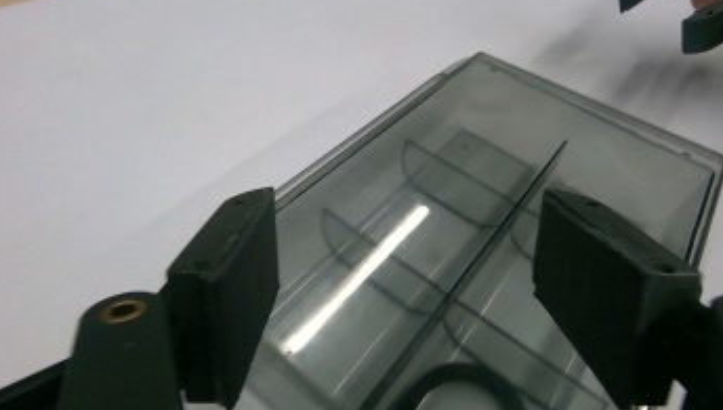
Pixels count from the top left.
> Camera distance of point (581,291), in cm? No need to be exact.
around 8 centimeters
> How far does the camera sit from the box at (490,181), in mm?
around 242 millimeters
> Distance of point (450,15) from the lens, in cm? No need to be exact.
around 37 centimeters
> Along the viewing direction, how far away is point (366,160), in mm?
around 198 millimeters
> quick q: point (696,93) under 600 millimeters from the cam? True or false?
true
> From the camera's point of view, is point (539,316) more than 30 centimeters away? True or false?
false
